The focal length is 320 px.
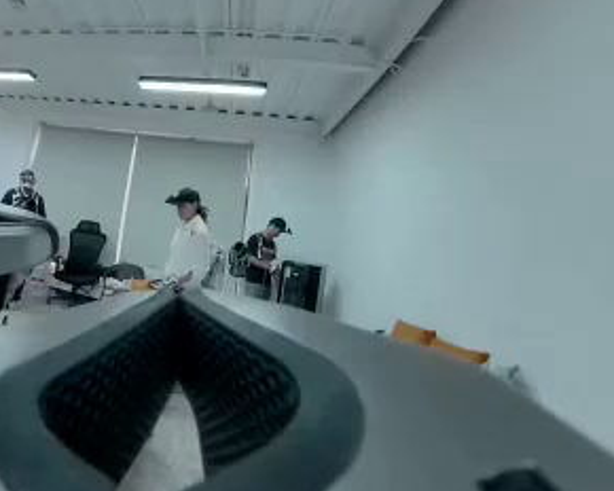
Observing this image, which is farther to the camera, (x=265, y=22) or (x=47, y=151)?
(x=47, y=151)

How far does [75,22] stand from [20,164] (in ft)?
9.718

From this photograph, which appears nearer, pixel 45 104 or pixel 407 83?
pixel 407 83

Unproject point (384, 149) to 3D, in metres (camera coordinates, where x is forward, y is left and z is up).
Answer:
(2.759, -0.681, 0.776)

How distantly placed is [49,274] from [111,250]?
0.903m

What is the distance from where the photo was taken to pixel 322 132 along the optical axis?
13.137 ft

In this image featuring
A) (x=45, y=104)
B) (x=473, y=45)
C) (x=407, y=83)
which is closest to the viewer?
(x=473, y=45)

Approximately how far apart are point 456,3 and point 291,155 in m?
2.804

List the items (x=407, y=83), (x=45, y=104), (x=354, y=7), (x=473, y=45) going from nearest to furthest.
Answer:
(x=473, y=45)
(x=354, y=7)
(x=407, y=83)
(x=45, y=104)

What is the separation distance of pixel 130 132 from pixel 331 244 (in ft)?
9.958

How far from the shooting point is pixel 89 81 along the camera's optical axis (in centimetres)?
276.2

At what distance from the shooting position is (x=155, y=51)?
6.529 ft

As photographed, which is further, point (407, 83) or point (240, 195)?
point (240, 195)

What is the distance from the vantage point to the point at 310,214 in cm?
422.2

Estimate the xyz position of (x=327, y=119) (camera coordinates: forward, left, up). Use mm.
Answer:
(3837, -306, 1498)

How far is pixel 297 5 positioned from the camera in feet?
5.966

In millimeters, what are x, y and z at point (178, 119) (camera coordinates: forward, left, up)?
(3784, 1648, 1636)

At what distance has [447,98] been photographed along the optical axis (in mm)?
1853

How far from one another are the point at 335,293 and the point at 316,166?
1.579 m

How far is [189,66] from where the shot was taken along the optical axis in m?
2.570

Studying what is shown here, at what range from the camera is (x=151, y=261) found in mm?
4039

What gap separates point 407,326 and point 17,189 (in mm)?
3779

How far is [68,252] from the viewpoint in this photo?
11.146 feet
